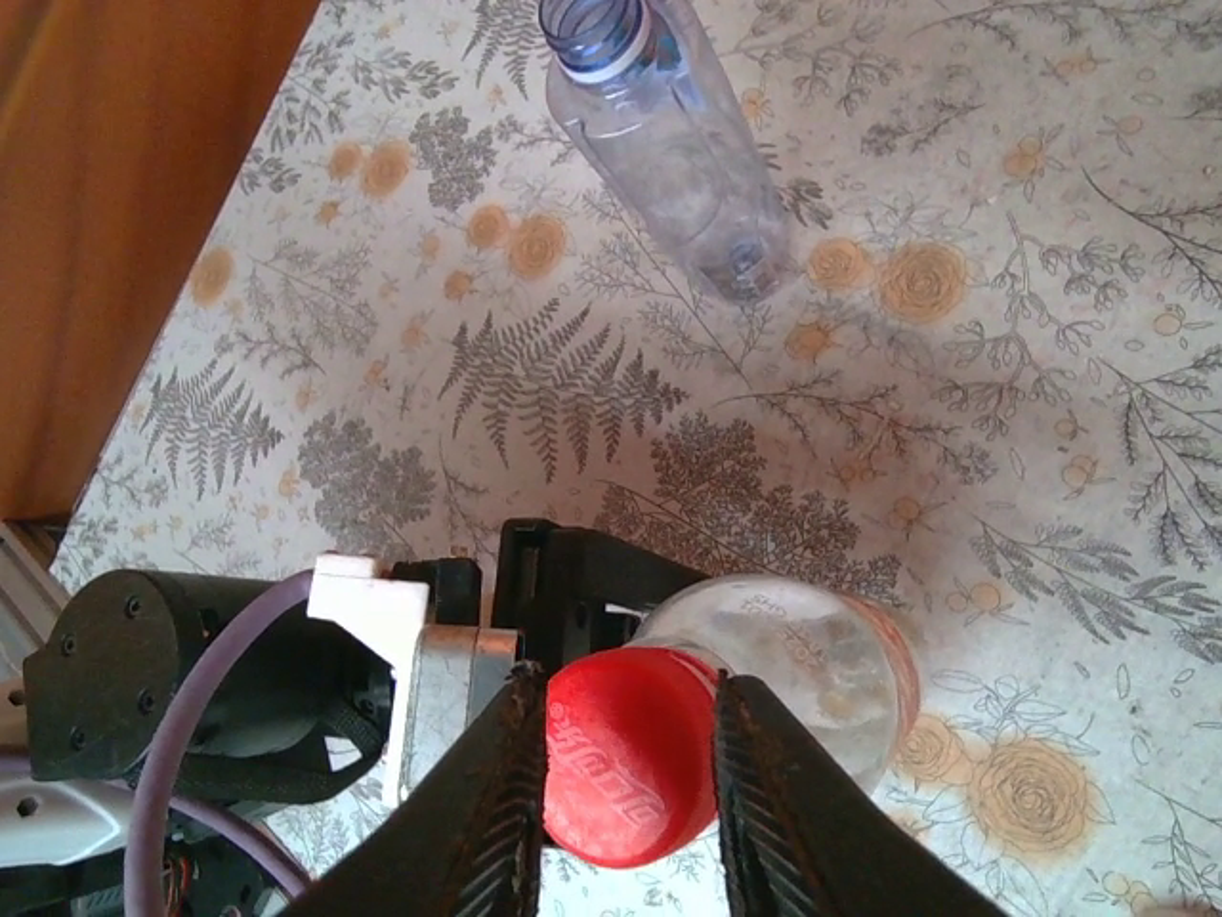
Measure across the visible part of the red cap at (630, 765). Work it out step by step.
True size ≈ 2.9 cm
Opposite edges: (630, 648), (630, 866)
Size in pixels = 866 − 648 = 218 px
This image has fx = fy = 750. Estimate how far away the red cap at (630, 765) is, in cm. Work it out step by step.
Distance = focal length × true size / size in pixels = 750 × 2.9 / 218 = 10.0 cm
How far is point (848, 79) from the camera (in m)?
0.372
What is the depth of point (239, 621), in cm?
18.2
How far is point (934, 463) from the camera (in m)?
0.324
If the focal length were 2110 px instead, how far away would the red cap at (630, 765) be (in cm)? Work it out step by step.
Distance = focal length × true size / size in pixels = 2110 × 2.9 / 218 = 28.1 cm
